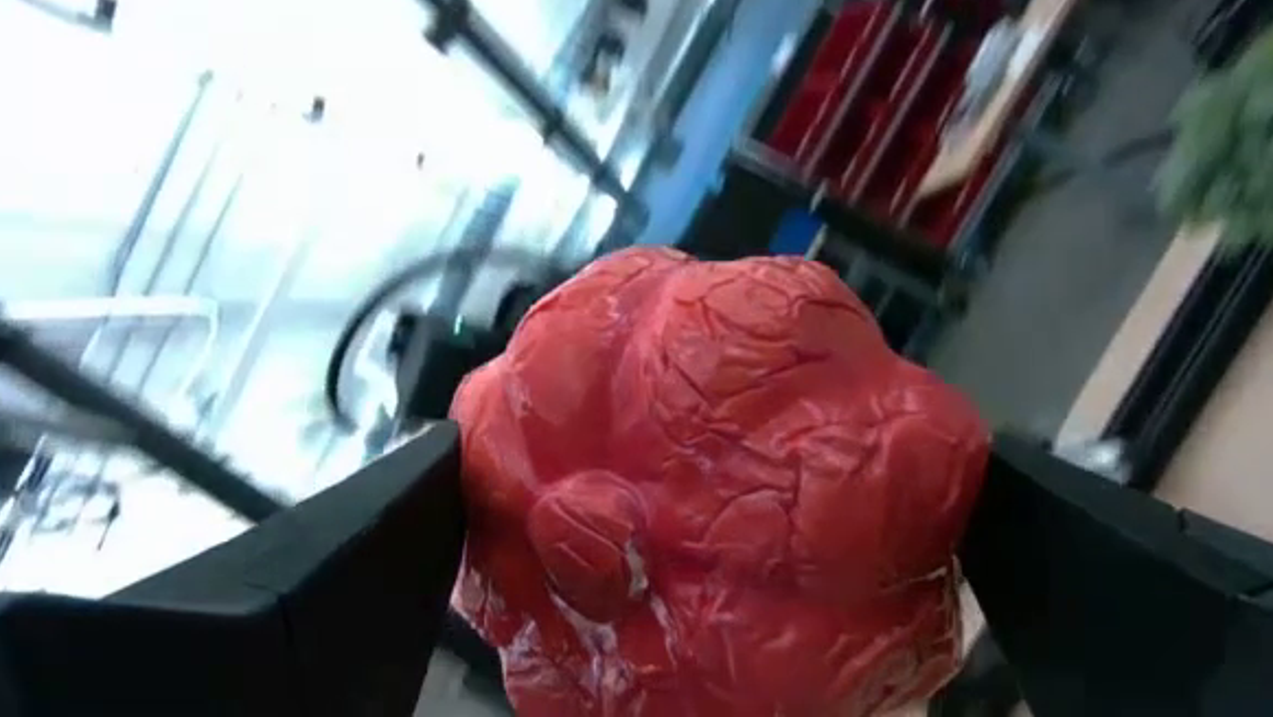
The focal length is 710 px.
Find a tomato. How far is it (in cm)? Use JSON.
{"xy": [710, 474], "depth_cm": 8.2}
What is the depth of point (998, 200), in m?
4.20
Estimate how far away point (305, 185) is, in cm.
306.3
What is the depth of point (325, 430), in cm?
426.1
